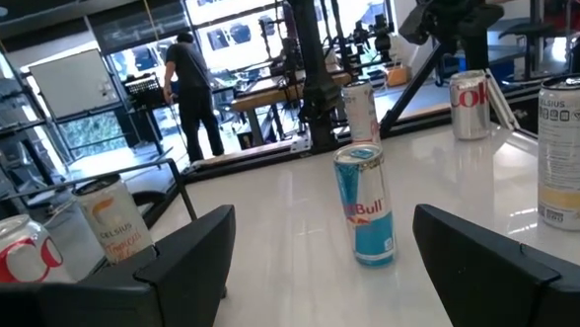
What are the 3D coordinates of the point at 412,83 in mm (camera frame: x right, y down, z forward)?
(273, -178, 703)

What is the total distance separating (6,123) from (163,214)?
144.89 inches

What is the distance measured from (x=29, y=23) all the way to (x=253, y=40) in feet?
8.51

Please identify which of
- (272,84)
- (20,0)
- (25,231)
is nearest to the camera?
(25,231)

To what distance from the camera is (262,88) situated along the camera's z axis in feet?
7.01

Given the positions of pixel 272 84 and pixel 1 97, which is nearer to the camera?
pixel 272 84

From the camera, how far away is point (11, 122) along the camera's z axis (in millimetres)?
3281

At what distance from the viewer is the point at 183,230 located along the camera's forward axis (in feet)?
0.28

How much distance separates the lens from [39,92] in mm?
3707

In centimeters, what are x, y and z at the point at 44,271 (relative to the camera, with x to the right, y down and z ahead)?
(-22.9, 10.0, 29.9)

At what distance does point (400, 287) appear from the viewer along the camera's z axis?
336mm

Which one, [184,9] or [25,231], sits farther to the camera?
[184,9]

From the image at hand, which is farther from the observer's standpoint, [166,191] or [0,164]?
[0,164]

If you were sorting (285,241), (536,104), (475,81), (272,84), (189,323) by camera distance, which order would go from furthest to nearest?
(272,84), (536,104), (475,81), (285,241), (189,323)

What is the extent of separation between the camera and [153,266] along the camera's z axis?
6.5cm

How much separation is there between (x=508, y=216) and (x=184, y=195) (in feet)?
1.27

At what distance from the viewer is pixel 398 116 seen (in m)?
0.74

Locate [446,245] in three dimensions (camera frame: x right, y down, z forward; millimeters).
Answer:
(43, 23, 87)

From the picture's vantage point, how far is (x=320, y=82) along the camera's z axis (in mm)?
710

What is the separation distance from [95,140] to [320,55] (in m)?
4.14

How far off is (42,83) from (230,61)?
2162 mm

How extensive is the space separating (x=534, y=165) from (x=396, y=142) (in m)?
0.27

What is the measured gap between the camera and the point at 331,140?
2.493ft
